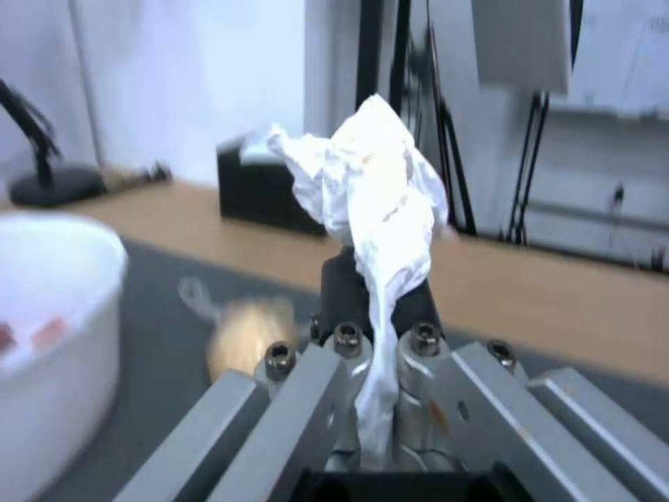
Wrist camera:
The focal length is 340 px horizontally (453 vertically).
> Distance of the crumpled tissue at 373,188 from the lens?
Approximately 0.13 m.
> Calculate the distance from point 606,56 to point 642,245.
Approximately 1.02 m.
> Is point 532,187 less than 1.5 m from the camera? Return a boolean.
False
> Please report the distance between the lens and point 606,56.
Approximately 2.03 m.
